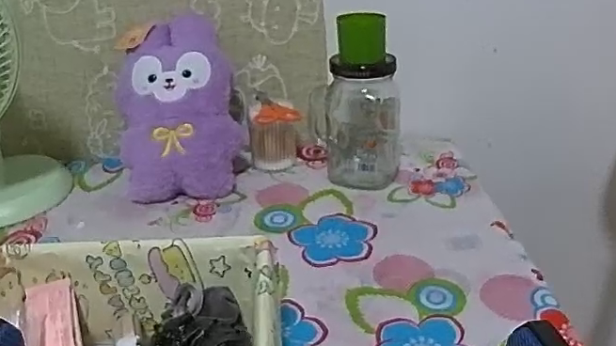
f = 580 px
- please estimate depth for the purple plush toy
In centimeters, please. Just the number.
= 62.8
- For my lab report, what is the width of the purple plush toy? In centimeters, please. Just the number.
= 12.5
